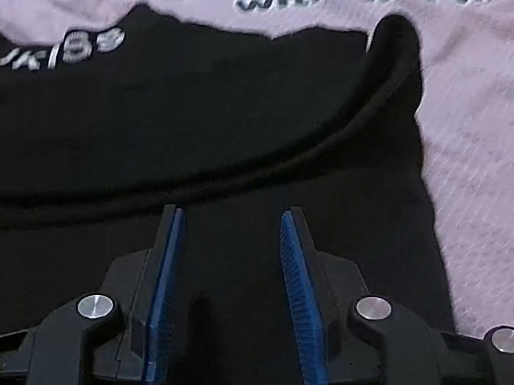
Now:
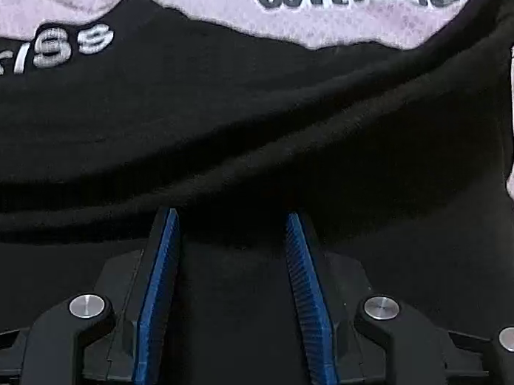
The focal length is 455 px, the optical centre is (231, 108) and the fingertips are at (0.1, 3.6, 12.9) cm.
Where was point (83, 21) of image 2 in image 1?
[100, 28]
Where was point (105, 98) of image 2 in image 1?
[116, 92]
